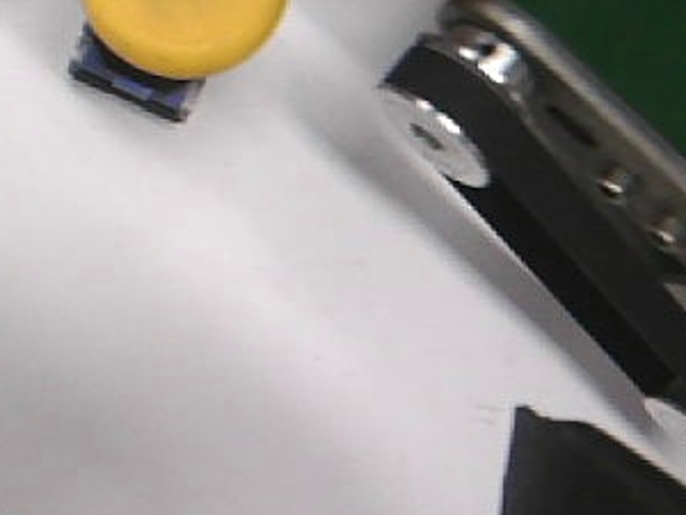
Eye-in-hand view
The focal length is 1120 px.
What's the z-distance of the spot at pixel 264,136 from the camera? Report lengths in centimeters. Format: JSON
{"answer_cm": 27.0}
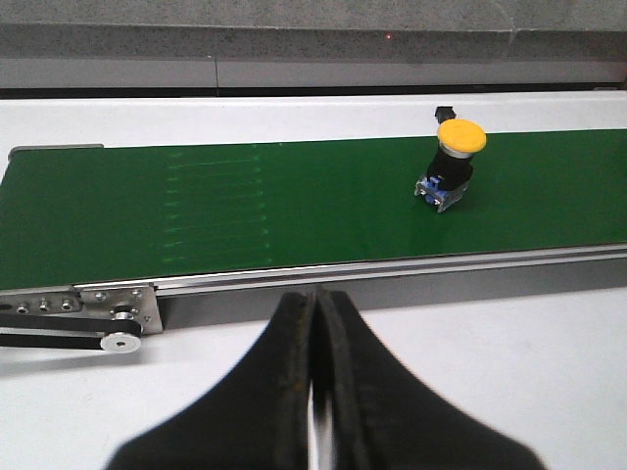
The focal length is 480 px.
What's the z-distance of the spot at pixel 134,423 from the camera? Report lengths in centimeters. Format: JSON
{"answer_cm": 34.5}
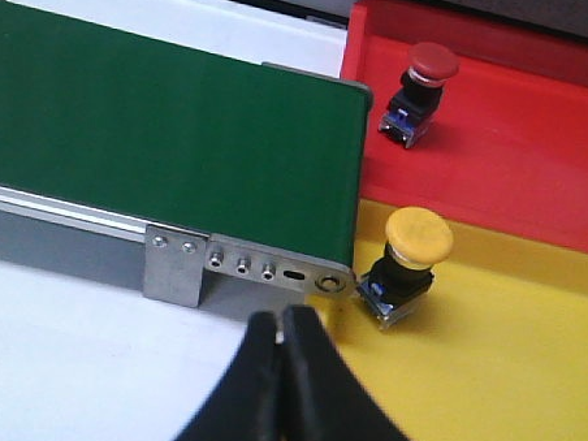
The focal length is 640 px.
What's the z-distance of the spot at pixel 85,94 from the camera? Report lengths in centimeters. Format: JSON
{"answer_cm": 38.0}
